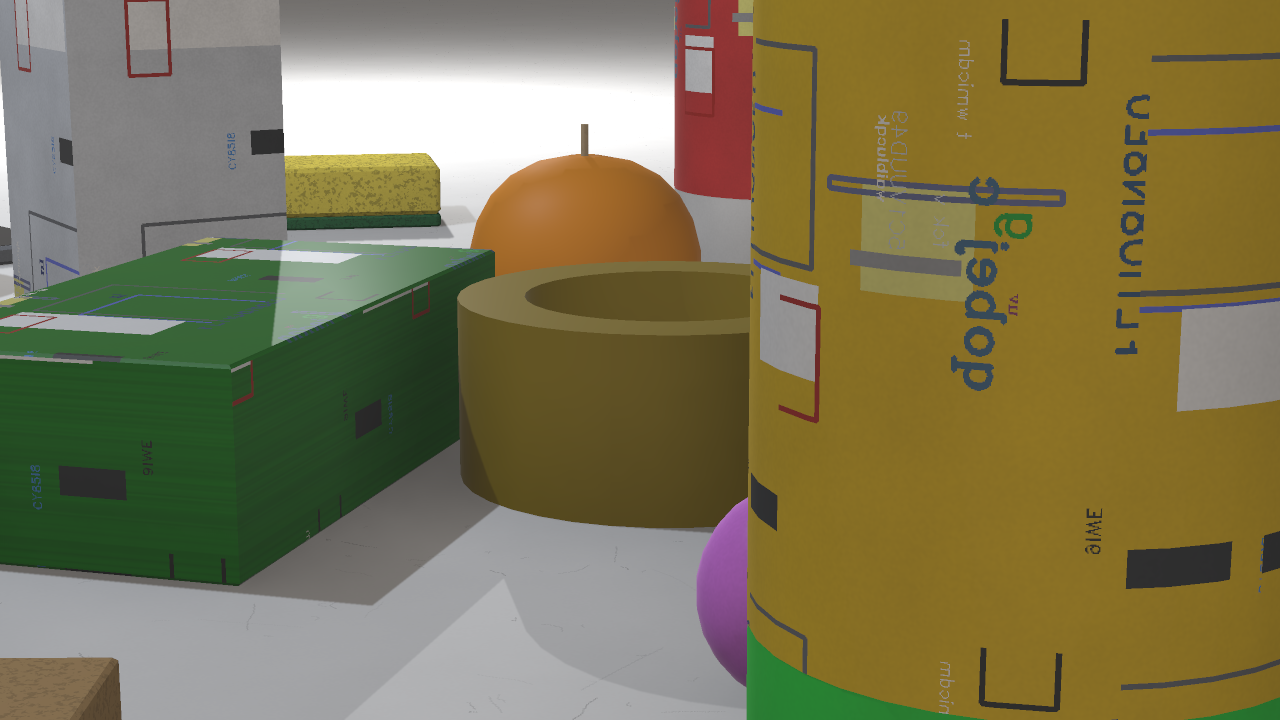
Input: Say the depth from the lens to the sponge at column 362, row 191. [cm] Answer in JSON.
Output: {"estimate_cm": 100.7}
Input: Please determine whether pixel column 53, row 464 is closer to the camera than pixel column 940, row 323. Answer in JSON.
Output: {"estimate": false}
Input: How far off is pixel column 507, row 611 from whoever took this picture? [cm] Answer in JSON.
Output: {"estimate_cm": 45.5}
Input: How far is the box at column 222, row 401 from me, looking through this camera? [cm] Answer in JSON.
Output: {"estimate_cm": 46.3}
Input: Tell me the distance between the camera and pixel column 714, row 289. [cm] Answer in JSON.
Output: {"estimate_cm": 59.7}
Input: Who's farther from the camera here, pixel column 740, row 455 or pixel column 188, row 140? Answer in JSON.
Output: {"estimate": "pixel column 188, row 140"}
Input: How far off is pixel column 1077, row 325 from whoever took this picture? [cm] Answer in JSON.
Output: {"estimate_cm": 27.3}
